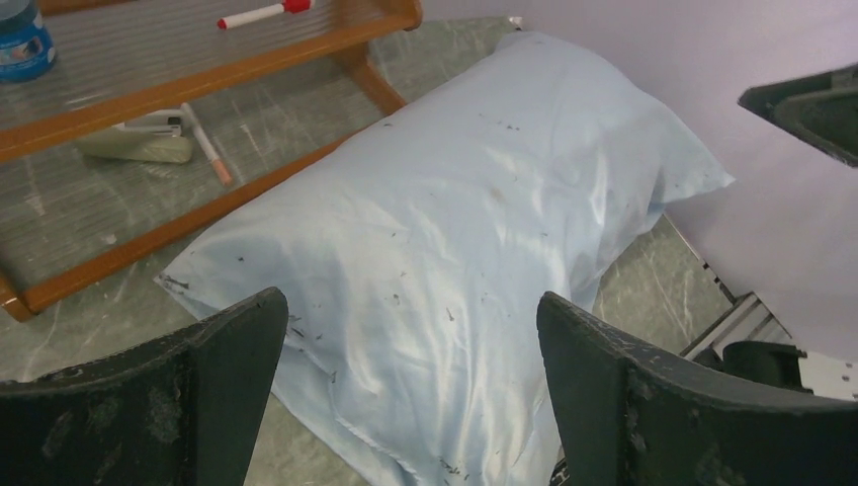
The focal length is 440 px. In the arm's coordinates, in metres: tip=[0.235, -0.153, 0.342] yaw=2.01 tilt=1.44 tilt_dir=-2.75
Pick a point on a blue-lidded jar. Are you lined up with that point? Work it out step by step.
Blue-lidded jar: at (27, 53)
Where the gripper would land if lowered vertically: (302, 430)
Gap right in the image ≈ -0.251 m
Gap up in the image ≈ 0.218 m
Image right, in the arm's axes = (cos(yaw), sin(yaw)) = (cos(2.01), sin(2.01)) = (-0.425, 0.905)
Image up, in the arm's axes = (-sin(yaw), cos(yaw)) = (-0.905, -0.425)
Move = gap right × image right + gap up × image up = -0.251 × (-0.425, 0.905) + 0.218 × (-0.905, -0.425) = (-0.091, -0.320) m
Target = tip + move = (0.235, -0.153) + (-0.091, -0.320) = (0.144, -0.473) m
Distance to move = √((-0.091)² + (-0.320)²) = 0.333 m
Lined up (within 0.02 m)? 0.333 ≥ 0.02, so no
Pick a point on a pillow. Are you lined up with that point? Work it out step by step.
Pillow: at (475, 208)
Where the gripper would land if lowered vertically: (302, 430)
Gap right in the image ≈ 0.109 m
Gap up in the image ≈ 0.175 m
Image right, in the arm's axes = (cos(yaw), sin(yaw)) = (cos(2.01), sin(2.01)) = (-0.425, 0.905)
Image up, in the arm's axes = (-sin(yaw), cos(yaw)) = (-0.905, -0.425)
Move = gap right × image right + gap up × image up = 0.109 × (-0.425, 0.905) + 0.175 × (-0.905, -0.425) = (-0.205, 0.024) m
Target = tip + move = (0.235, -0.153) + (-0.205, 0.024) = (0.030, -0.129) m
Distance to move = √((-0.205)² + 0.024²) = 0.206 m
Lined up (within 0.02 m)? 0.206 ≥ 0.02, so no
